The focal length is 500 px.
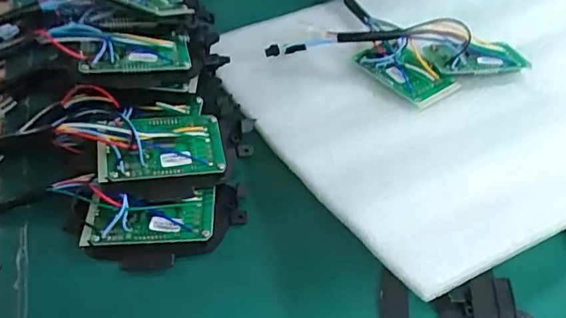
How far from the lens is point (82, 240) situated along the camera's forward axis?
31.5cm

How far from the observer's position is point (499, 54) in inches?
16.37

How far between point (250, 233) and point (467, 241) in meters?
0.131

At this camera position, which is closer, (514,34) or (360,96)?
(360,96)

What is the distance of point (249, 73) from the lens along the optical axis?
1.379 ft

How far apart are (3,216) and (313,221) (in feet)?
0.672

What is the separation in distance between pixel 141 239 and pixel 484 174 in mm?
218

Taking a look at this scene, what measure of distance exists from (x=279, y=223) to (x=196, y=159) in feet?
0.231

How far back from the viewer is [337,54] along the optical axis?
41.9cm

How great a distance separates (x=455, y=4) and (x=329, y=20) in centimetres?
13.3

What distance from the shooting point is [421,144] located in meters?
0.343

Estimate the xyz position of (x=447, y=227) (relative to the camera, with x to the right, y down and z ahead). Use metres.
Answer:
(0.090, 0.038, 0.275)

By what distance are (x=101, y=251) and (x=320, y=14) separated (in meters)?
0.287

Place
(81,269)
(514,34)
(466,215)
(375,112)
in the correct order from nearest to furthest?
1. (466,215)
2. (81,269)
3. (375,112)
4. (514,34)

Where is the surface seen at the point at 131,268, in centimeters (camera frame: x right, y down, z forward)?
(-9.4, 6.8, 31.2)

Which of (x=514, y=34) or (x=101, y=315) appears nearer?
(x=101, y=315)

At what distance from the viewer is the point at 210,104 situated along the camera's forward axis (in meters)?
0.384

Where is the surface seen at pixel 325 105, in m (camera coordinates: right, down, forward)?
(0.033, -0.042, 0.393)

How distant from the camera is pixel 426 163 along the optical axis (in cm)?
32.7

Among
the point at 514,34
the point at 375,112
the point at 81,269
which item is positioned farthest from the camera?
the point at 514,34

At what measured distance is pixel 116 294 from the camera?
1.006ft

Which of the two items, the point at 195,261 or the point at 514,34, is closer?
the point at 195,261

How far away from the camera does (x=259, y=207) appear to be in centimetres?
32.7
